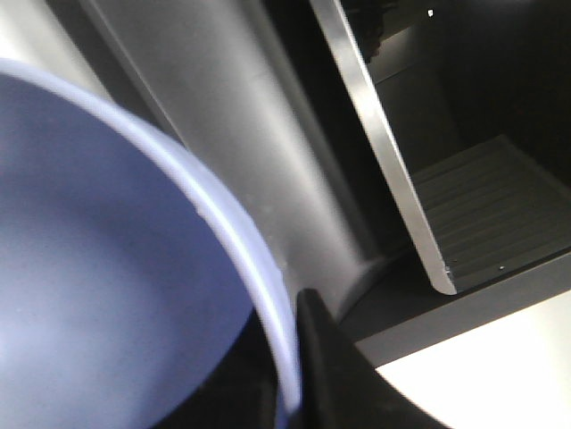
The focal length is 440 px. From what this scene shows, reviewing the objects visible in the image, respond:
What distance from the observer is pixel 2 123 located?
0.439 ft

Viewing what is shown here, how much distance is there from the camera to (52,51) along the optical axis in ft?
0.99

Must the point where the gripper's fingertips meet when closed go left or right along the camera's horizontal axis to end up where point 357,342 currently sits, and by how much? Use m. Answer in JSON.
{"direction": "right", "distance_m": 0.046}

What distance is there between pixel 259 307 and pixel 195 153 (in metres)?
0.24

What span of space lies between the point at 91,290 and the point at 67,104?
75mm

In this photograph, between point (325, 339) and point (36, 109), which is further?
point (36, 109)

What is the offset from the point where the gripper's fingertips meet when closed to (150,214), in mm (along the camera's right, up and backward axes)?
(-50, 29, -39)

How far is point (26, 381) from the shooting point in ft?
0.52

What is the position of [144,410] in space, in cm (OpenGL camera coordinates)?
(-5.0, -7.1, -15.2)

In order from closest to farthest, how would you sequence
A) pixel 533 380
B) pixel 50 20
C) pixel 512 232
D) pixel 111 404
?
1. pixel 111 404
2. pixel 50 20
3. pixel 512 232
4. pixel 533 380

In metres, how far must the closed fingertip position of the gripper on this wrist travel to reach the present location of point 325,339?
0.03

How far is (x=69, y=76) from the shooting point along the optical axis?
31.1 cm

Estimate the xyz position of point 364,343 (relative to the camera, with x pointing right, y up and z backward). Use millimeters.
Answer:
(52, -95, -301)

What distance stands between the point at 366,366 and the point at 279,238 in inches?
10.60

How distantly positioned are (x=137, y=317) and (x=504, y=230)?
0.27 meters

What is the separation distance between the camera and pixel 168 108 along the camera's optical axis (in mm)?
295

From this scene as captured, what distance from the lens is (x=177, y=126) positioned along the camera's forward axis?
0.30 m

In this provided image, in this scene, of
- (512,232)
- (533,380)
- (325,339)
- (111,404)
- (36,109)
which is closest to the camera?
(325,339)

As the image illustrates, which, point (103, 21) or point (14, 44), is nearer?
point (103, 21)

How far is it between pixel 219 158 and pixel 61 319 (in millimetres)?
172

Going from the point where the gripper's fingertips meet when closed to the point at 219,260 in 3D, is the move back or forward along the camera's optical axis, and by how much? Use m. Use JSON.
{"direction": "forward", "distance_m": 0.034}

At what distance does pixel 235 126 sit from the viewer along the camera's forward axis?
31.5 cm

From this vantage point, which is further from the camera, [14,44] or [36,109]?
[14,44]

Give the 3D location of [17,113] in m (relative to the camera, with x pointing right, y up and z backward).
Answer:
(-0.080, 0.027, -0.130)

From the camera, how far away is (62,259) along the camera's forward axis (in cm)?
16.6

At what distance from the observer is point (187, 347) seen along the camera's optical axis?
157 mm

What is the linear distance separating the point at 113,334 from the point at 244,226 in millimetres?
89
